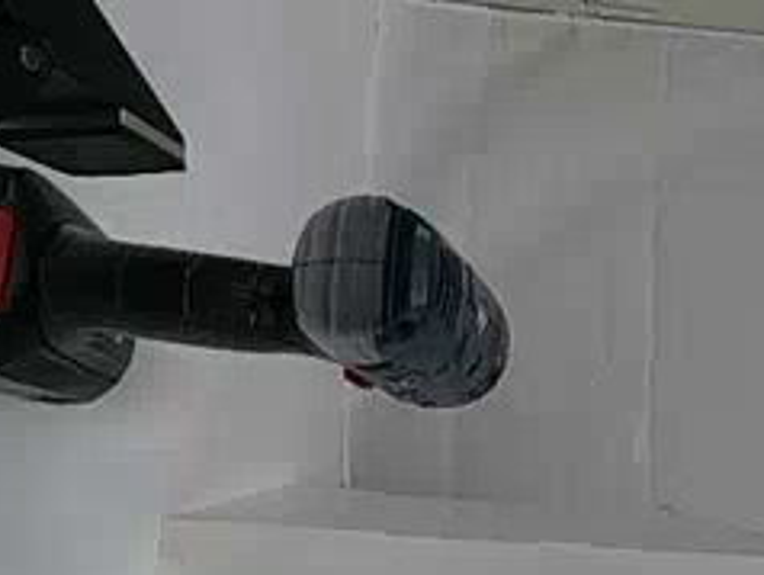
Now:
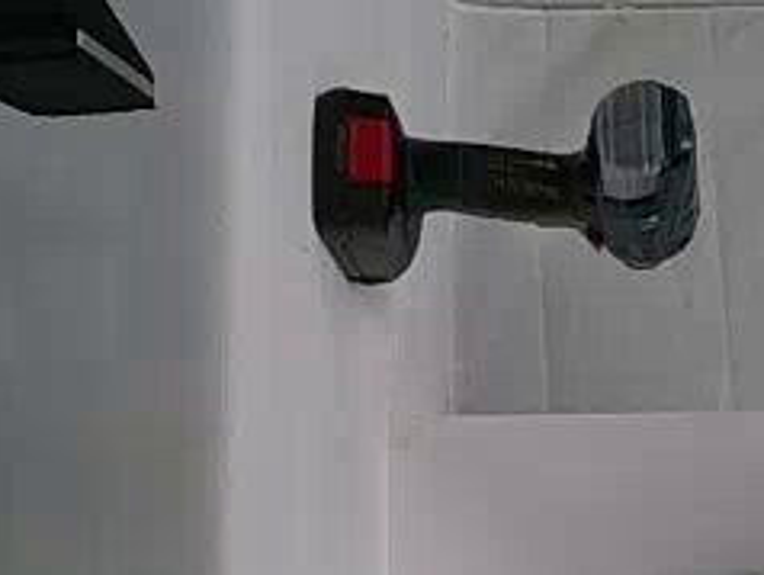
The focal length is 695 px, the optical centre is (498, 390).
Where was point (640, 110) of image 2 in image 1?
[352, 250]
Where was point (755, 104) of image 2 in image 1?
[708, 138]
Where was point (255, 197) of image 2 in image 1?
out of view
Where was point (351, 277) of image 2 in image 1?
[22, 396]
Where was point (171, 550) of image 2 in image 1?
out of view
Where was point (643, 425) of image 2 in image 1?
[474, 557]
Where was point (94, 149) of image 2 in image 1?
out of view
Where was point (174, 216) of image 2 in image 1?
out of view
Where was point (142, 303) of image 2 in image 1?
out of view
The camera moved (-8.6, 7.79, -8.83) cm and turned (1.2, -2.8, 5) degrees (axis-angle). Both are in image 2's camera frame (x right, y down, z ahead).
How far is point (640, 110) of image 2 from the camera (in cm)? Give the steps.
In image 1: (352, 250)
Lens distortion: small
With the camera's turn undone = (352, 250) rotated by (-1.2, 2.8, -5) degrees = (377, 278)
Disparity in x = 377 - 640 = -263 px
Pixels from centre = 377 - 498 = -121 px
Depth = (focal length · move right - pixels from centre · move ahead) / disparity = (695 · (-8.6) - (-121) · (-8.83)) / (-263) = (-5977 - 1068.43) / (-263) = -7045.43 / (-263) = 26.8 cm
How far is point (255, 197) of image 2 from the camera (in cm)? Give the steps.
In image 1: out of view, so can't triangulate
Estimated depth ≈ 22.0 cm
